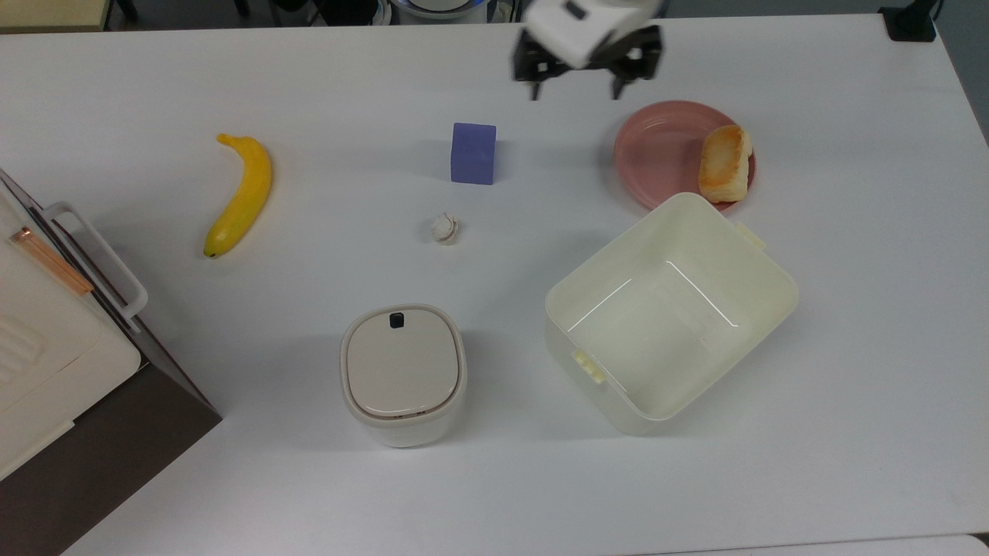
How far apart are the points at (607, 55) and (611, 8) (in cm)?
8.3
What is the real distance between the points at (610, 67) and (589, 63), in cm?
2.1
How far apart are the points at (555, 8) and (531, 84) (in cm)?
17.6
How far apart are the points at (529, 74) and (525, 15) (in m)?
0.148
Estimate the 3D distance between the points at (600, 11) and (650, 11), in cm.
5.7
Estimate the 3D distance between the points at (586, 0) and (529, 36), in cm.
11.5
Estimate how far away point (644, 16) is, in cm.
59.0
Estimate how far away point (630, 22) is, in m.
0.582
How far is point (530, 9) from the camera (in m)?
0.572
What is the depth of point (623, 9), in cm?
56.2
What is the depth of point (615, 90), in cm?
76.3
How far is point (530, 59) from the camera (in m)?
0.687
